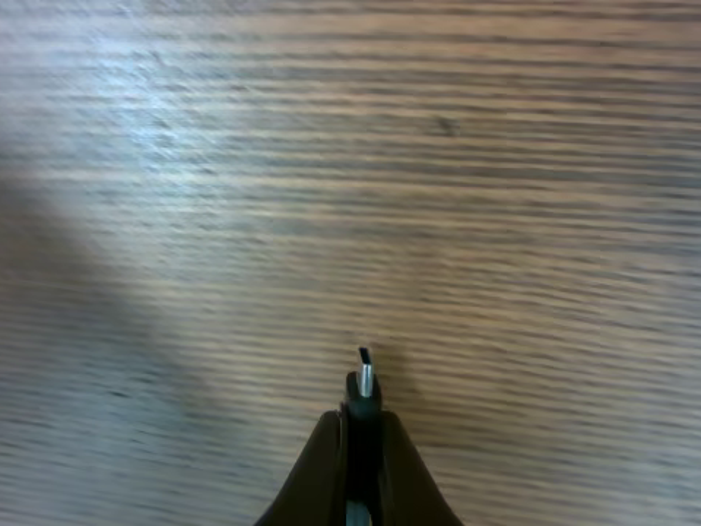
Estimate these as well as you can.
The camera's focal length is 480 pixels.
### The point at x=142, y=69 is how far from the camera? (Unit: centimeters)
Maybe 9.3 centimeters.

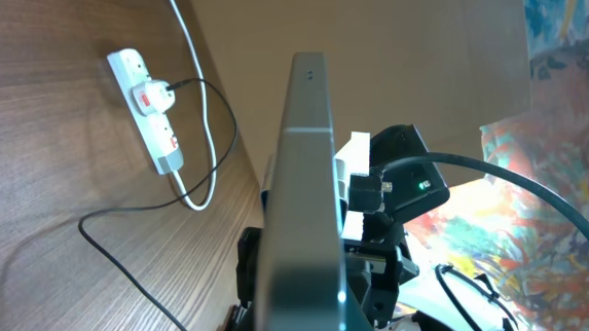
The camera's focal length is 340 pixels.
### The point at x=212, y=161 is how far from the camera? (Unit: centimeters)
Maybe 75.6 centimeters.

